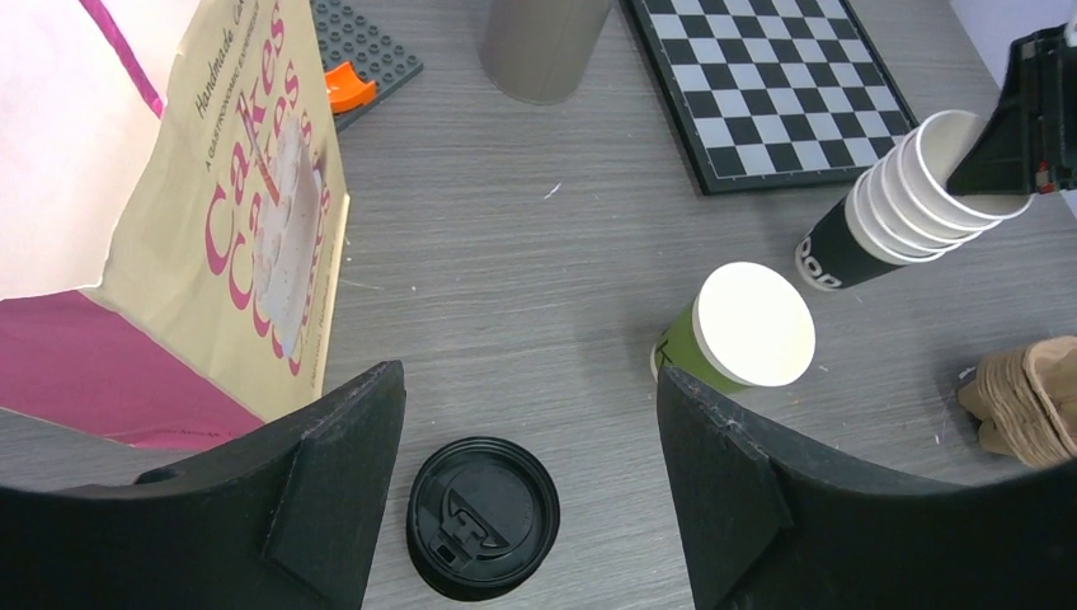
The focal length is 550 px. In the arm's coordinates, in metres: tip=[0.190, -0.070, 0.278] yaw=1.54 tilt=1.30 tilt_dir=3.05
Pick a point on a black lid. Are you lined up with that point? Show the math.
Black lid: at (484, 508)
Spot straight below the gripper: (451, 477)
Error right in the image ≈ 0.022 m
Error up in the image ≈ -0.018 m
Image right, in the arm's axes = (cos(yaw), sin(yaw)) = (cos(1.54), sin(1.54)) = (0.031, 1.000)
Image up, in the arm's axes = (-sin(yaw), cos(yaw)) = (-1.000, 0.031)
Move = error right * image right + error up * image up = 0.022 * (0.031, 1.000) + (-0.018) * (-1.000, 0.031) = (0.019, 0.021) m
Goal = tip + move = (0.190, -0.070) + (0.019, 0.021) = (0.209, -0.049) m
Distance to move = sqrt(0.019^2 + 0.021^2) = 0.028 m
Lined up (within 0.02 m)? 0.028 >= 0.02, so no
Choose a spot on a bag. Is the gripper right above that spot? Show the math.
Bag: at (173, 219)
Spot straight below the gripper: (451, 477)
Error right in the image ≈ -0.105 m
Error up in the image ≈ 0.046 m
Image right, in the arm's axes = (cos(yaw), sin(yaw)) = (cos(1.54), sin(1.54)) = (0.031, 1.000)
Image up, in the arm's axes = (-sin(yaw), cos(yaw)) = (-1.000, 0.031)
Move = error right * image right + error up * image up = -0.105 * (0.031, 1.000) + 0.046 * (-1.000, 0.031) = (-0.049, -0.104) m
Goal = tip + move = (0.190, -0.070) + (-0.049, -0.104) = (0.141, -0.174) m
Distance to move = sqrt((-0.049)^2 + (-0.104)^2) = 0.115 m
Lined up (within 0.02 m)? 0.115 >= 0.02, so no
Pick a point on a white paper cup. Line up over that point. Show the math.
White paper cup: at (940, 142)
Spot straight below the gripper: (451, 477)
Error right in the image ≈ 0.334 m
Error up in the image ≈ 0.233 m
Image right, in the arm's axes = (cos(yaw), sin(yaw)) = (cos(1.54), sin(1.54)) = (0.031, 1.000)
Image up, in the arm's axes = (-sin(yaw), cos(yaw)) = (-1.000, 0.031)
Move = error right * image right + error up * image up = 0.334 * (0.031, 1.000) + 0.233 * (-1.000, 0.031) = (-0.223, 0.341) m
Goal = tip + move = (0.190, -0.070) + (-0.223, 0.341) = (-0.033, 0.271) m
Distance to move = sqrt((-0.223)^2 + 0.341^2) = 0.407 m
Lined up to begin with (within 0.02 m)? 0.407 >= 0.02, so no
